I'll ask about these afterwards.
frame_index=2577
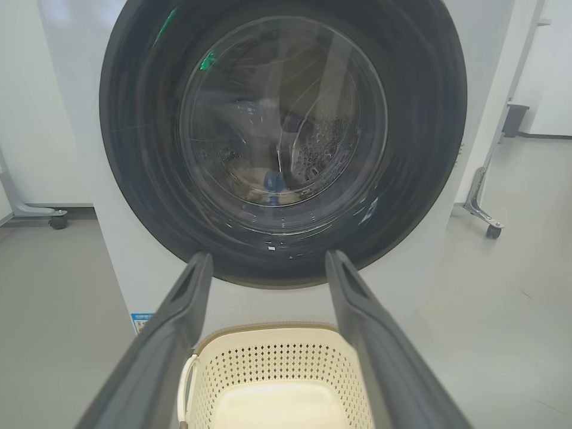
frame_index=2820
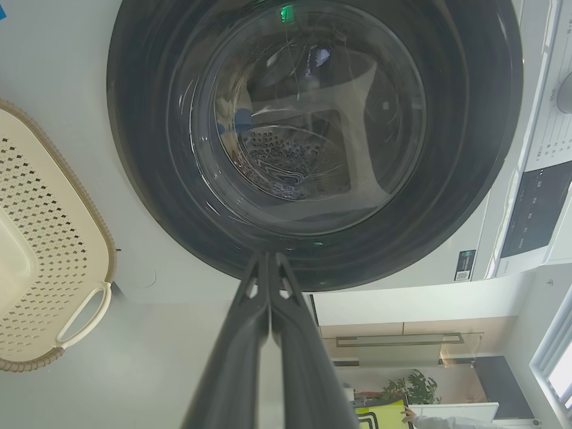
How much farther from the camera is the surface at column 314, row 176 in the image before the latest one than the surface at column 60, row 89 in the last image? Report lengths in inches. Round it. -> 5 inches
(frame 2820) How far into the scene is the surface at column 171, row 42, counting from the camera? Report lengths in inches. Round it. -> 12 inches
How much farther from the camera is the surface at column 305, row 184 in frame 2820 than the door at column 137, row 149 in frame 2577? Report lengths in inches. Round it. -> 3 inches
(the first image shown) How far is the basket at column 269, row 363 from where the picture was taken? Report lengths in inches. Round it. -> 21 inches
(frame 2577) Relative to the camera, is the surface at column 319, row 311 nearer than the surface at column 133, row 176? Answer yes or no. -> no
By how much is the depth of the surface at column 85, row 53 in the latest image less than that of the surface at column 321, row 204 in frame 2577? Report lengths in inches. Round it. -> 6 inches
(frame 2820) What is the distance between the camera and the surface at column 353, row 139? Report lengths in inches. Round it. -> 16 inches
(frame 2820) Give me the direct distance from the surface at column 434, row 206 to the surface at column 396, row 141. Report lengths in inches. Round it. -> 4 inches
